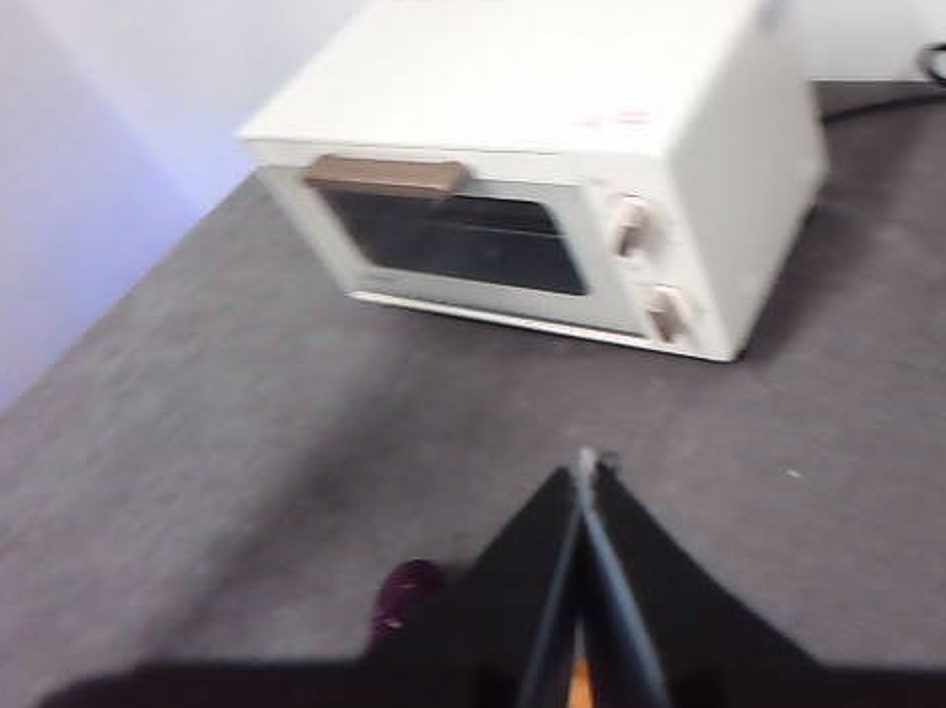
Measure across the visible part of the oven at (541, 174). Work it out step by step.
Real span ≈ 42.1 cm
Opposite edges: (275, 196), (823, 152)
Span in the image = sqrt((823 - 275)^2 + (196 - 152)^2) = 550 px
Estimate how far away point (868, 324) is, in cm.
61.8
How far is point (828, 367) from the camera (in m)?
0.605
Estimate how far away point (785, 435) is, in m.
0.578
